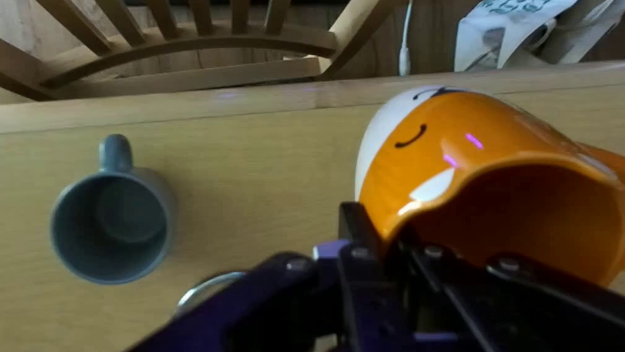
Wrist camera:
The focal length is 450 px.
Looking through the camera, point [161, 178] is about forty-two centimetres away.
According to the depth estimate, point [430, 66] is one hundred thirty-four centimetres from the camera.
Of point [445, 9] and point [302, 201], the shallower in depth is point [302, 201].
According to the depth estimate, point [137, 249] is forty-one centimetres from the camera.
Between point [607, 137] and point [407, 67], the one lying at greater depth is point [407, 67].
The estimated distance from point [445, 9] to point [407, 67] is twenty centimetres.
